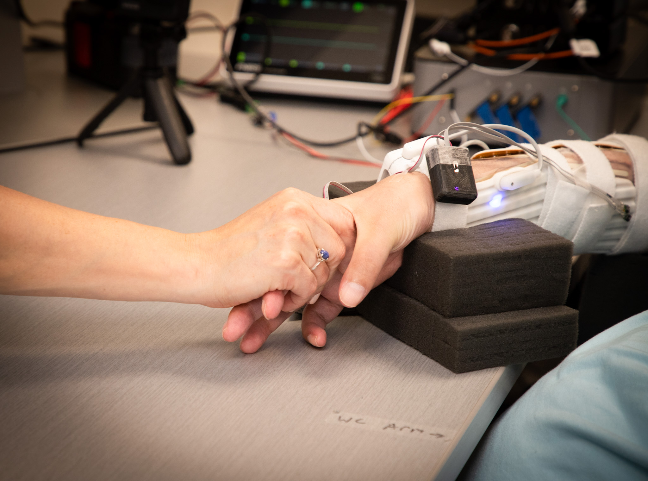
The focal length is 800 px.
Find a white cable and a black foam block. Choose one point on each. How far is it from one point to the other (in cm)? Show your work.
White cable: pixel (532, 153), depth: about 72.6 cm
Black foam block: pixel (474, 330), depth: about 60.6 cm
Offset across the image: about 16.6 cm
Depth offset = 72.6 - 60.6 = 12.0 cm
Distance = sqrt(offset across the image^2 + depth offset^2) = sqrt(16.6^2 + 12.0^2) = 20.5 cm
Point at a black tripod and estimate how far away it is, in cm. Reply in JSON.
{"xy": [153, 96], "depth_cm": 100.8}
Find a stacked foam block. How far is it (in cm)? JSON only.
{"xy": [479, 296], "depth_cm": 62.3}
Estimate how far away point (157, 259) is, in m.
0.614
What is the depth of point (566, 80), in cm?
102.0
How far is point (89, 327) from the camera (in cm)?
64.4
